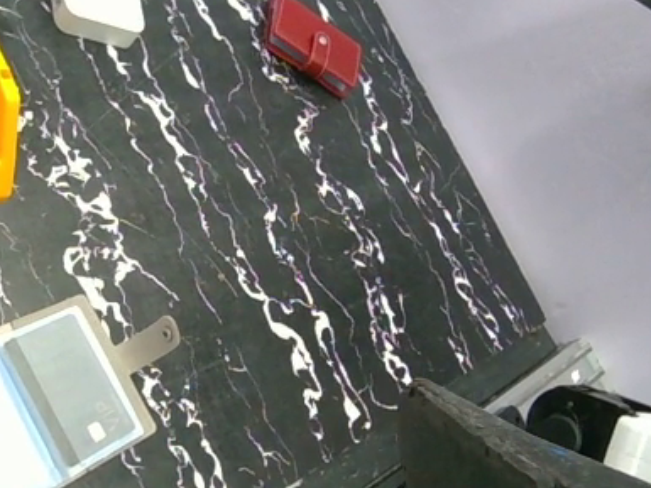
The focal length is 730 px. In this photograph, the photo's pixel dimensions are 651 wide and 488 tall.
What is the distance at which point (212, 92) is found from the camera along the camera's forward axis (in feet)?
2.116

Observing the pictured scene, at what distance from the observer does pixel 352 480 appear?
57.0cm

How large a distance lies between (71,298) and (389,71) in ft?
1.696

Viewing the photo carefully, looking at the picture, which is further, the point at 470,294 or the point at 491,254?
the point at 491,254

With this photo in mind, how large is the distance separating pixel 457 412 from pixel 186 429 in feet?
1.282

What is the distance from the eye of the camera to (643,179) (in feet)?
2.666

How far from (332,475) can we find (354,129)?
1.181 ft

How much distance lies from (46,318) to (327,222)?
0.993 feet

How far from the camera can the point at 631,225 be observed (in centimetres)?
83.0

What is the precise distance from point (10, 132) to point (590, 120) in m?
0.618

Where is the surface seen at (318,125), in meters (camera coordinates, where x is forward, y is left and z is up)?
(0.732, 0.010, 0.114)

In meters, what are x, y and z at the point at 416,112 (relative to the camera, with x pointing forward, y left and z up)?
(0.865, -0.097, 0.146)

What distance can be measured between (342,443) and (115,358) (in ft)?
0.676

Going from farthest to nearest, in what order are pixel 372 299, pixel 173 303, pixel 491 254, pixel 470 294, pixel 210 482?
pixel 491 254, pixel 470 294, pixel 372 299, pixel 173 303, pixel 210 482

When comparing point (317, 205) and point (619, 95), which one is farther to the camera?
point (619, 95)

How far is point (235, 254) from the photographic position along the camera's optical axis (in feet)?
1.914

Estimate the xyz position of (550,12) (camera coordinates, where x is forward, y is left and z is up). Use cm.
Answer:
(83.0, -22.6, 23.8)

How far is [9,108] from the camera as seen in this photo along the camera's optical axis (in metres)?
0.406

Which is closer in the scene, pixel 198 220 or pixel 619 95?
pixel 198 220

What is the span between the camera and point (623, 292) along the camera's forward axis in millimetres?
849

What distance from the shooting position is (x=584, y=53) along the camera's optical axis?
82.1 centimetres

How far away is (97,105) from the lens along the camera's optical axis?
21.64 inches

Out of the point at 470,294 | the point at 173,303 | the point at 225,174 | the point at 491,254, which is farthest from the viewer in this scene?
the point at 491,254
